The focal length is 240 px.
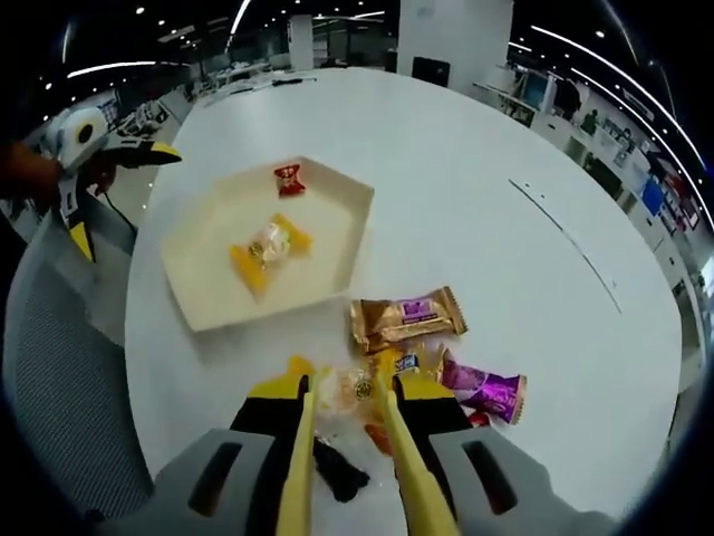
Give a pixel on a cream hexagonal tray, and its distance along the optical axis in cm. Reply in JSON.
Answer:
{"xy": [213, 280], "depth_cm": 19.0}

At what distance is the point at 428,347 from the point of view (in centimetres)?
15.3

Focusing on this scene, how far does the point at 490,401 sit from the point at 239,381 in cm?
18.0

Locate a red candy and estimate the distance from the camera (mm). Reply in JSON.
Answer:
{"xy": [291, 176], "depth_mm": 252}

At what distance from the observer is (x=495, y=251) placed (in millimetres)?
221

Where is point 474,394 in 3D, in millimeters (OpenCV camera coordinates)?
(82, 82, 127)

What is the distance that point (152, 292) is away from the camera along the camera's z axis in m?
0.187

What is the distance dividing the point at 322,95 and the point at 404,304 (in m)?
0.741

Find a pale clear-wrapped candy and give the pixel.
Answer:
(348, 388)

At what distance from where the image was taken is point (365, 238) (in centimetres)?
22.6

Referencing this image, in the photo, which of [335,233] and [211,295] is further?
[335,233]

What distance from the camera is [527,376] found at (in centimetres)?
14.4

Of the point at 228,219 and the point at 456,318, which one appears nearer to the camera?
the point at 456,318

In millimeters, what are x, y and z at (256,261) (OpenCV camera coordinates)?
(-80, -9, 184)

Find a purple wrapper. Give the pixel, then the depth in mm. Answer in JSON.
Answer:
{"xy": [486, 391], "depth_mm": 127}

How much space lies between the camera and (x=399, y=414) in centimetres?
7.1

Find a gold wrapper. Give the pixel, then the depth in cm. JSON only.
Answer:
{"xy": [406, 319], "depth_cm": 15.8}

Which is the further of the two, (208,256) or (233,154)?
(233,154)

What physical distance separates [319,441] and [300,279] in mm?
126

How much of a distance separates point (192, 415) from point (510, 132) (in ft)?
2.937

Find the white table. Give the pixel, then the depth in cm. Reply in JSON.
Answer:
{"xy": [469, 168], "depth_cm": 32.4}

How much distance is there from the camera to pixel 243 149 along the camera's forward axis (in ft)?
1.176

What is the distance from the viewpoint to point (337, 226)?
227 mm
